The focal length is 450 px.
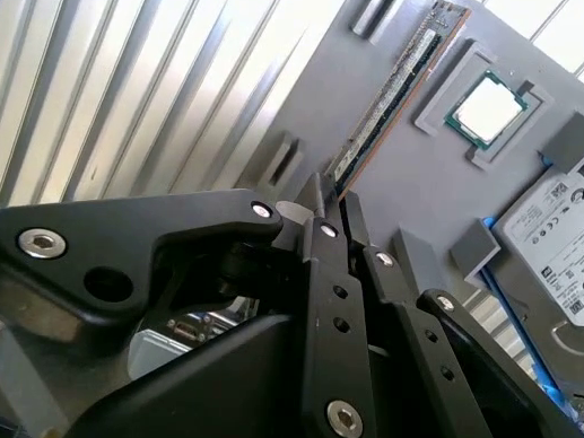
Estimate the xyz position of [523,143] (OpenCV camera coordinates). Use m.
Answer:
(0.153, -0.050, 0.288)

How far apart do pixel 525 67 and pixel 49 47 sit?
0.29 metres

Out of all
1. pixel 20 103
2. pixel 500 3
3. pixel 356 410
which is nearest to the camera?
pixel 356 410

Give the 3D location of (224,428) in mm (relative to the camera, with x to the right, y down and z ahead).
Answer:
(-9, 28, 61)

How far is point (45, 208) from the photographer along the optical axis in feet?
0.24

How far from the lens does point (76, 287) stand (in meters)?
0.06

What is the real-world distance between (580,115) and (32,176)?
37.3 cm

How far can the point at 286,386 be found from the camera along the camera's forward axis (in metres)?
0.07

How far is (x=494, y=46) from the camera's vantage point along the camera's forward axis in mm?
259

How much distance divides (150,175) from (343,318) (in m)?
0.27

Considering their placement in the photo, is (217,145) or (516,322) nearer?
(516,322)

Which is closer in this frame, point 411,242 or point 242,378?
point 242,378

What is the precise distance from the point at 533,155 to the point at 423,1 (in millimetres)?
127

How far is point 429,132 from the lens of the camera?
27.6cm

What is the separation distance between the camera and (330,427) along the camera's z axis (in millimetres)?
60

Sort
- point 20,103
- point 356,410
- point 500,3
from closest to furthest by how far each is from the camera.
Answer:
point 356,410 → point 500,3 → point 20,103

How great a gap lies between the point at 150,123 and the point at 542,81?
25.2 centimetres

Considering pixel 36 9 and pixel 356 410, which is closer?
pixel 356 410

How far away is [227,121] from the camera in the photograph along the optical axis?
296 millimetres

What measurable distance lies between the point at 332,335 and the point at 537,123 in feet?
0.87

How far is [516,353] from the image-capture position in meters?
0.39

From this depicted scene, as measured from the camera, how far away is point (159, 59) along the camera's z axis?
27.9 centimetres

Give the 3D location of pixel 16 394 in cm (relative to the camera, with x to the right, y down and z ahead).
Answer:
(-4.0, 2.6, 6.6)
